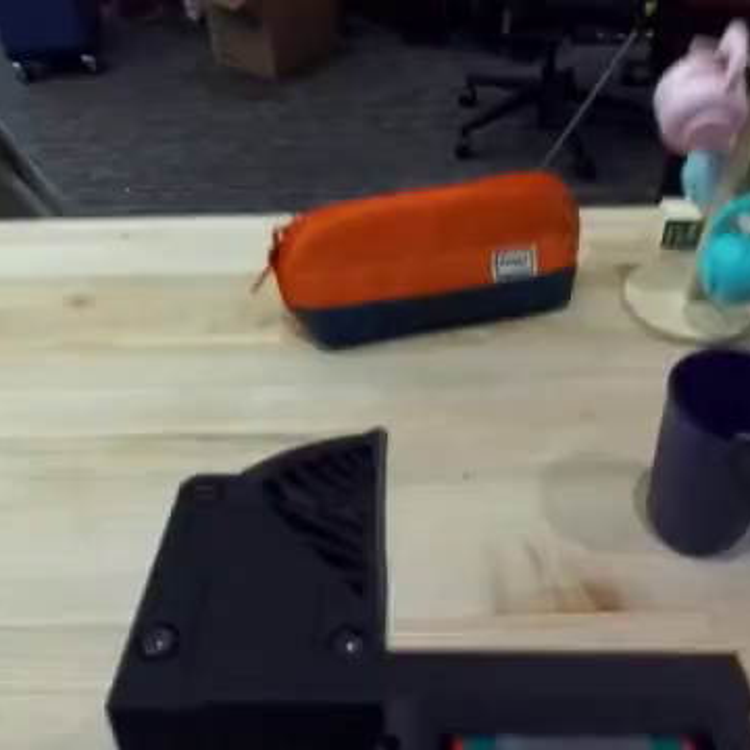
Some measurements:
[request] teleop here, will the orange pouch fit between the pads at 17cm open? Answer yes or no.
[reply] Yes.
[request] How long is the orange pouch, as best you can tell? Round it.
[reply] close to 23cm
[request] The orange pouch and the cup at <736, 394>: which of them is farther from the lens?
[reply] That would be the orange pouch.
